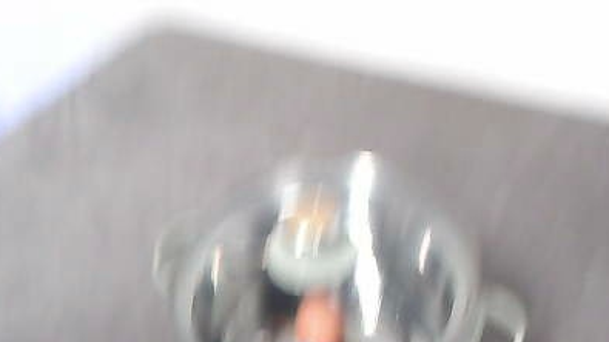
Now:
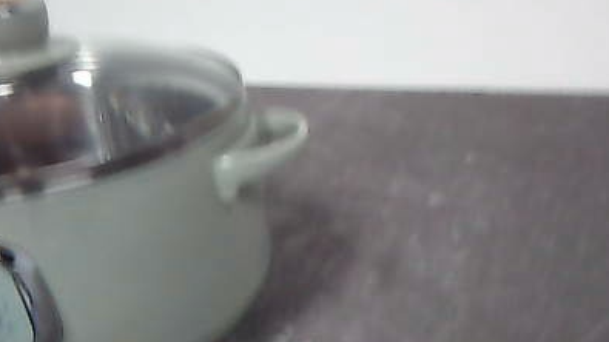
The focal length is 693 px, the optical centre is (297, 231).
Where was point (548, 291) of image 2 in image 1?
out of view
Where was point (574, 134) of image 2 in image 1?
out of view
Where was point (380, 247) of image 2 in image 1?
out of view
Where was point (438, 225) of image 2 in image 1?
out of view
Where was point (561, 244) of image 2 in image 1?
out of view
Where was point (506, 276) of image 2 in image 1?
out of view
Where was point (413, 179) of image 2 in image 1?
out of view
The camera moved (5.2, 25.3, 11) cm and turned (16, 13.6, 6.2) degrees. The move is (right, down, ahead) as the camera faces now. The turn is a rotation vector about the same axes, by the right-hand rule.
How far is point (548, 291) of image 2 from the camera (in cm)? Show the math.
Same point in image 1: out of view, so can't triangulate
Depth ≈ 42.5 cm
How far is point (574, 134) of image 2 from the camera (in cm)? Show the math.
Same point in image 1: out of view, so can't triangulate
Depth ≈ 63.1 cm
